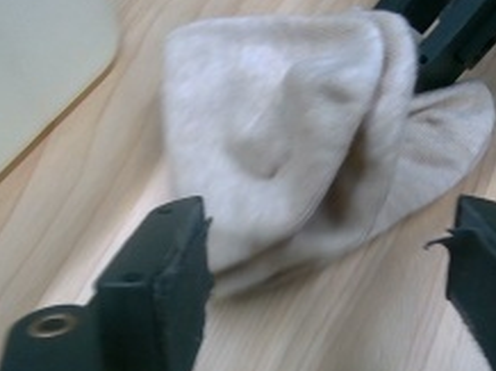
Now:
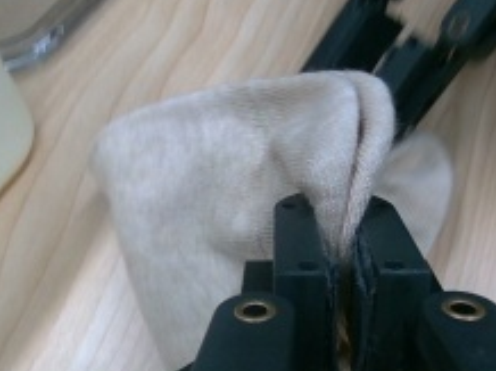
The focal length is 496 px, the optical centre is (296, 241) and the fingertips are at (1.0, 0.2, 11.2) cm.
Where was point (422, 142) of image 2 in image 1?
[471, 86]
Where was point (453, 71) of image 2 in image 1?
out of view
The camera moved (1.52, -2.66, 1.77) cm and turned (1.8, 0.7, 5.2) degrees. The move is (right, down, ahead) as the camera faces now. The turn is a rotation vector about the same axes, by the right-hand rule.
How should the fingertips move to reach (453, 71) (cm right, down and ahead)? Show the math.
In image 1: out of view, so can't triangulate
Depth by eye ≈ 13.8 cm
Right of the camera = (x − centre x) × depth ÷ focal length = (453 − 296) × 13.8 ÷ 496 = 4.4 cm
Down from the camera = (y − centre y) × depth ÷ focal length = (71 − 241) × 13.8 ÷ 496 = -4.7 cm
From the fingertips = (right, down, depth) − fingertips = (4.4, -4.7, 13.8) − (1.0, 0.2, 11.2) = (3.4, -4.9, 2.6) cm
Between the fingers? no
